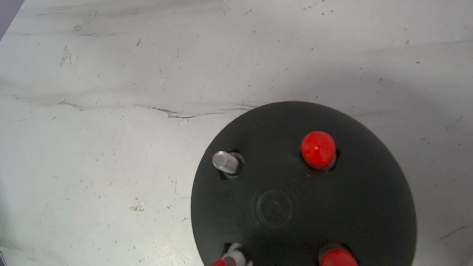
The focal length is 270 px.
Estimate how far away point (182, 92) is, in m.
0.283
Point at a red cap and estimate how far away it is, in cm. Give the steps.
Pixel: (317, 148)
Edge pixels: (310, 133), (327, 167)
Size in the image = √((327 − 310)² + (167 − 133)²) = 38 px
Actual size ≈ 1.4 cm
Depth = focal length × actual size / size in the image = 270 × 1.4 / 38 = 9.9 cm
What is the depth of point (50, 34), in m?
0.407
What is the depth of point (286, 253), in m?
0.106
